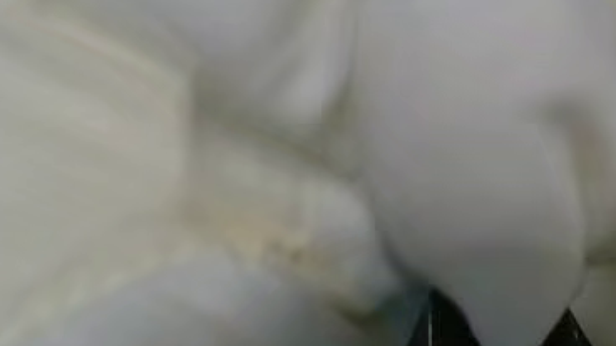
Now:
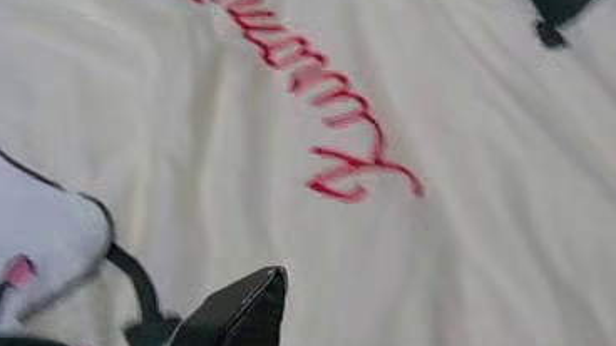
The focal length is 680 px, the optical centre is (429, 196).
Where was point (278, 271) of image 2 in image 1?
on the gripper
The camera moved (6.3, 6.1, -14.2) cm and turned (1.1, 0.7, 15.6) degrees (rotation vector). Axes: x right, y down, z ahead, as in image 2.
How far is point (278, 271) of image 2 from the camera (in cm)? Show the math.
In image 1: it moves with the camera, so can't triangulate
Depth by eye ≈ 10.9 cm
